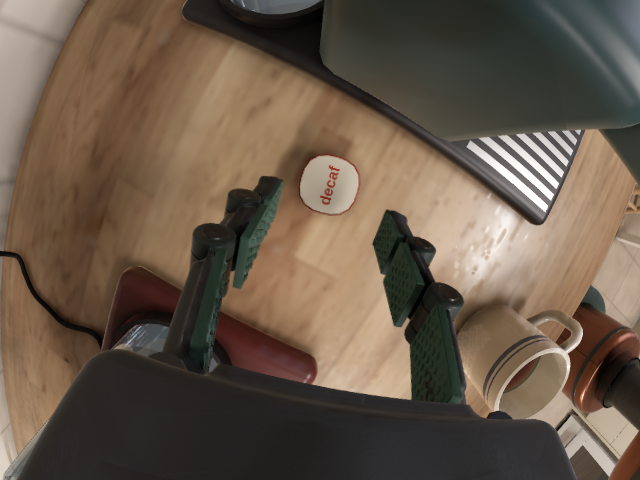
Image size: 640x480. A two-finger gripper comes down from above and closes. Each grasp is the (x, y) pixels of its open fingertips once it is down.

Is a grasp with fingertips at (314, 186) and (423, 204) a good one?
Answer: No

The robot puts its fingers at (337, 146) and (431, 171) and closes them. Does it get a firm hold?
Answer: No

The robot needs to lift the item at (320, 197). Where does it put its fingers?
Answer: [[297, 214], [358, 152]]

